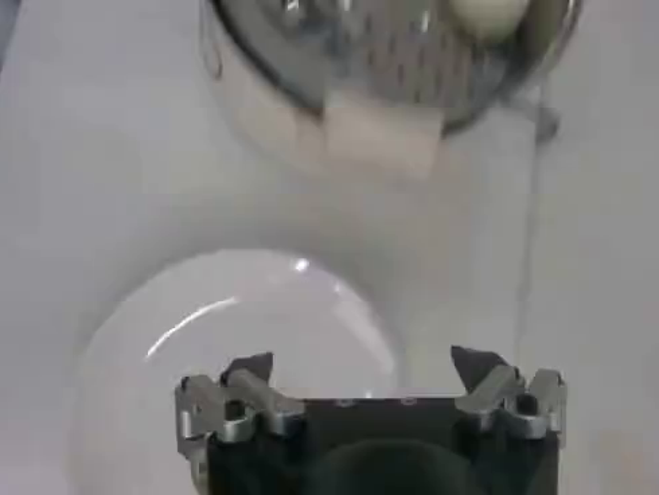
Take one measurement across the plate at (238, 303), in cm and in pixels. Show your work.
Physical span: about 28.8 cm
Opposite edges: (70, 435), (356, 294)
Span in pixels = sqrt((356 - 70)^2 + (435 - 294)^2) = 319 px
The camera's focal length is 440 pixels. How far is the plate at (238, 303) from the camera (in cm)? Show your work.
Distance from the camera = focal length * physical span / span in pixels = 440 * 28.8 / 319 = 39.7 cm
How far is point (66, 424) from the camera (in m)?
0.382
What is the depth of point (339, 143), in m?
0.290
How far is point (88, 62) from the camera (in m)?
0.421
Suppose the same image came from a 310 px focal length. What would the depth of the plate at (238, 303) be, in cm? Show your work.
Distance from the camera = focal length * physical span / span in pixels = 310 * 28.8 / 319 = 28.0 cm
